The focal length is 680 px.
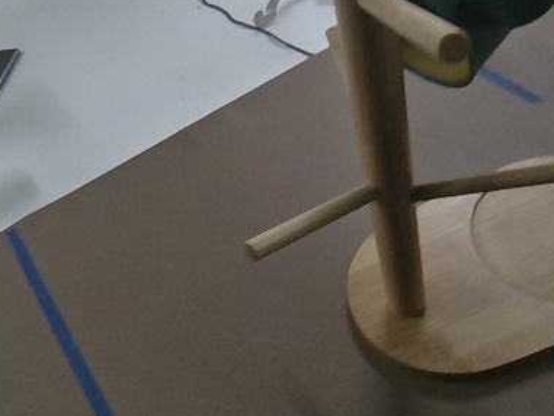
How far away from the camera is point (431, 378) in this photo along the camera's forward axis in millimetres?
404

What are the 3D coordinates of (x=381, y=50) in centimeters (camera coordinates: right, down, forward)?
(4.1, -6.2, 26.6)

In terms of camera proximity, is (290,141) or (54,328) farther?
(290,141)

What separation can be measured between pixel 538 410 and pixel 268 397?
0.515ft

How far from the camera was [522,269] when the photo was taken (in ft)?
1.438

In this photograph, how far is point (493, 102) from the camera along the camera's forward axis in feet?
1.901

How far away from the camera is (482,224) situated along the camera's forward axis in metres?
0.471

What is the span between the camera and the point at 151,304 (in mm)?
480

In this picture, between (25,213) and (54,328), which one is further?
(25,213)

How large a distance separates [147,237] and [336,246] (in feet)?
0.491

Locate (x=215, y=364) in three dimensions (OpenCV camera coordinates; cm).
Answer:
(-3.9, 10.1, 43.7)

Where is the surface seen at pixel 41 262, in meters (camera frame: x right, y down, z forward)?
(-0.182, 0.042, 0.529)

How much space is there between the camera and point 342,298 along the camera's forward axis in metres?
0.456

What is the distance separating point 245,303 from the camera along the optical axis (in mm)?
467

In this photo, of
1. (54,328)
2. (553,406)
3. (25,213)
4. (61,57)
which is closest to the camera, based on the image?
(553,406)

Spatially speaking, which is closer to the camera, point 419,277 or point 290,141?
point 419,277

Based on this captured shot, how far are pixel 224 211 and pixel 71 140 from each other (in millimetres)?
260

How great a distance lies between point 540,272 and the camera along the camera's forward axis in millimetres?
435

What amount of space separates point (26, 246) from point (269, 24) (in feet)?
1.368

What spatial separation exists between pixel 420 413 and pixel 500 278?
0.351ft

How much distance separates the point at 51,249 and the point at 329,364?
0.248m

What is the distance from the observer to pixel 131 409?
1.395ft

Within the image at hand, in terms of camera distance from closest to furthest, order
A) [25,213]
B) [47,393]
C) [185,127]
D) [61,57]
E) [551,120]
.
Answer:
1. [47,393]
2. [551,120]
3. [25,213]
4. [185,127]
5. [61,57]
